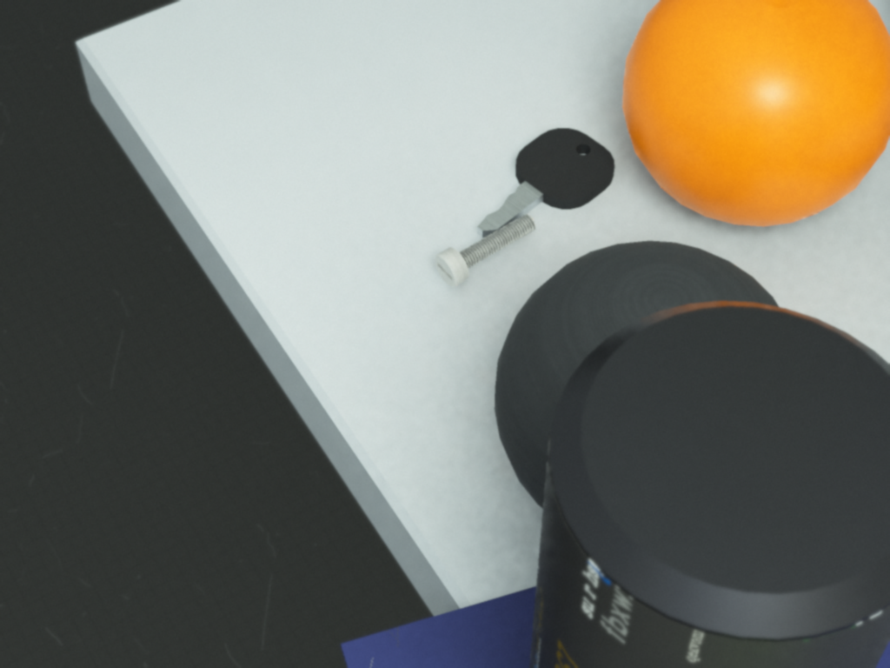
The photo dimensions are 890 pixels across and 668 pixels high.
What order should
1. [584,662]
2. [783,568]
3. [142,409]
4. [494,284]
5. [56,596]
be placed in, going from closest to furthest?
1. [783,568]
2. [584,662]
3. [494,284]
4. [56,596]
5. [142,409]

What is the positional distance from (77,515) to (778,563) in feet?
3.089

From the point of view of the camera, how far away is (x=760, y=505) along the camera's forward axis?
19.4cm

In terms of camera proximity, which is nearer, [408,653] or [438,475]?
[408,653]

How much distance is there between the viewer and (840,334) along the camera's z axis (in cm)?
21.1

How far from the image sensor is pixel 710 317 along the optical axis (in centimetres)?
21.3

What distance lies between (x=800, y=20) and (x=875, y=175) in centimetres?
7.1

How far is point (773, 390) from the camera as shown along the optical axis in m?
0.205

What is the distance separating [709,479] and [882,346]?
0.646 ft

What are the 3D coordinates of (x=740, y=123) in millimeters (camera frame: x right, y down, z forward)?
(69, -49, 357)

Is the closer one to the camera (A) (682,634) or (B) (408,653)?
(A) (682,634)

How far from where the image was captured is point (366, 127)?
1.394 ft

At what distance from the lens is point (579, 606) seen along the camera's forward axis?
207 mm

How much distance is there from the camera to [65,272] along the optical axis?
120.9 centimetres

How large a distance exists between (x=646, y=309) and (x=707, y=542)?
0.369 feet

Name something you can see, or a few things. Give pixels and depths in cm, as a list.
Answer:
- bolt (484,248): 39.0 cm

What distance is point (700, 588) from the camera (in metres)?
0.188

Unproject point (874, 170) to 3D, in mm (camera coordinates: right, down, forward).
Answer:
(117, -45, 414)
